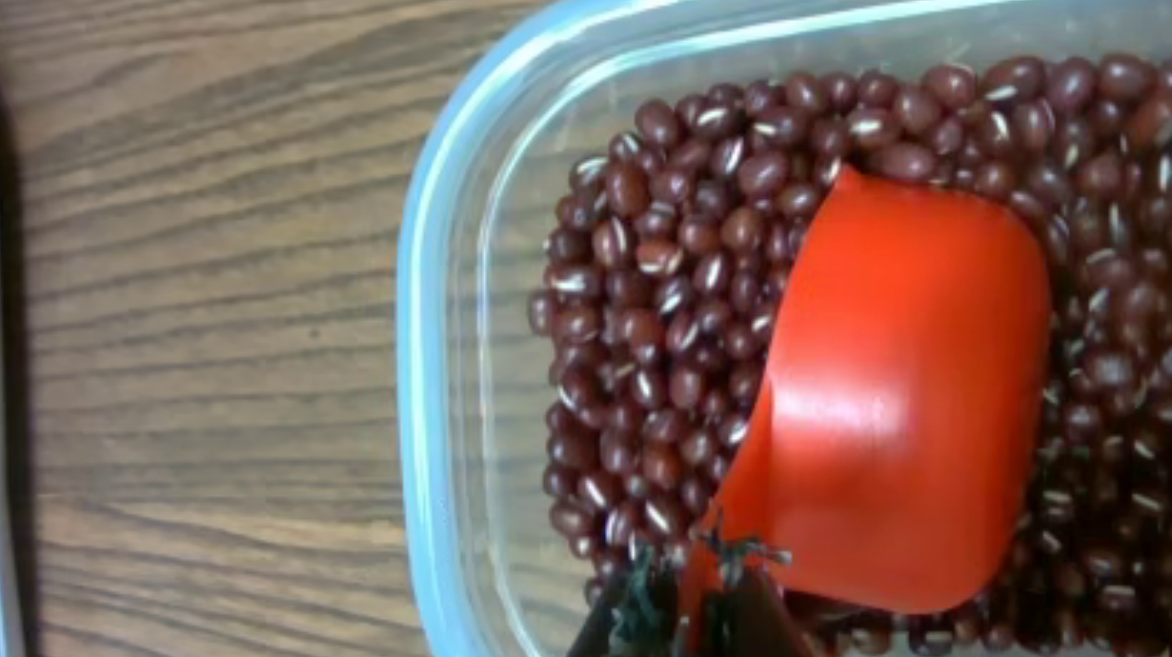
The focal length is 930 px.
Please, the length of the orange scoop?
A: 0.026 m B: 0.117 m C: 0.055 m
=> C
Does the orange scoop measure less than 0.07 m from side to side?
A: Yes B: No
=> A
